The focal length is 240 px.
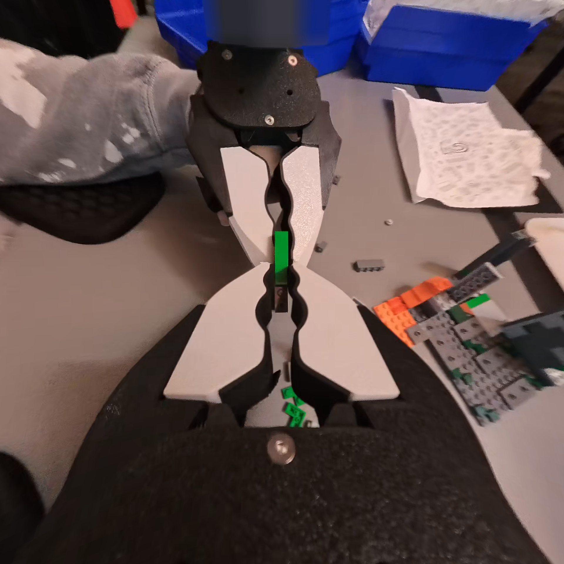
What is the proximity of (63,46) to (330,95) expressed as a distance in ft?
2.486

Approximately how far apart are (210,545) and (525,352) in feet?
1.023

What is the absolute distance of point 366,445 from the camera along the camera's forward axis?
0.050m

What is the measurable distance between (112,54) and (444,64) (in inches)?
21.67

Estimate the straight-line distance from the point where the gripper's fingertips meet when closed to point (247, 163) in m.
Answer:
0.067

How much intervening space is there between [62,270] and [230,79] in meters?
0.231

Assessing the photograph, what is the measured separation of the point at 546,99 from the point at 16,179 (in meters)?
3.630

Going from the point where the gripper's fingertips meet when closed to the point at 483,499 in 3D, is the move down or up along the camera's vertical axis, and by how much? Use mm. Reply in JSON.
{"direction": "down", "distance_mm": 51}

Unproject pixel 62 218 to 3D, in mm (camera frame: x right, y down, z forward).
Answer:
(-218, -63, 236)

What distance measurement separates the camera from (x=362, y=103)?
1.396 feet

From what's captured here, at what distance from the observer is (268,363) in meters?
0.073

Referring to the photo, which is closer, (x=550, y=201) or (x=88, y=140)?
(x=88, y=140)

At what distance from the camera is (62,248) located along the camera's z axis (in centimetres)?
24.1

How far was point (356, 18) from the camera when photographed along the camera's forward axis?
402 mm

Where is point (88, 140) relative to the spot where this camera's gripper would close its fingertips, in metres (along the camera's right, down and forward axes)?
(-0.177, -0.121, 0.073)

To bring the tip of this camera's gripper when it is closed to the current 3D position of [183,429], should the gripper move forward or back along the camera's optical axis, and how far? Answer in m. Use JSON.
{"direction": "back", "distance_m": 0.088}

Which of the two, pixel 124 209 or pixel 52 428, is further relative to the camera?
pixel 124 209

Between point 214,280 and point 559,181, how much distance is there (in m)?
0.551

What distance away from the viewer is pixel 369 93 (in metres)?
0.444

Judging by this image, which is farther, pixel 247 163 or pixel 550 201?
pixel 550 201

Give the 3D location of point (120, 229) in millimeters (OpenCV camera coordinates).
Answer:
(-170, -55, 249)

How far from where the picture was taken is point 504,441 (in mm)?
202

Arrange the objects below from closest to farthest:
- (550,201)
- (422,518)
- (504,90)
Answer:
(422,518) → (550,201) → (504,90)

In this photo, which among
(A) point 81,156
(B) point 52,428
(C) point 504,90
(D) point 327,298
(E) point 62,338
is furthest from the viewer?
(C) point 504,90

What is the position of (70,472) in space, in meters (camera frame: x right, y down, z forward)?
(-0.044, 0.040, 0.049)

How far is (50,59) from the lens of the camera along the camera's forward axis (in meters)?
0.212

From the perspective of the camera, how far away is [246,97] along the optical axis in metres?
0.141
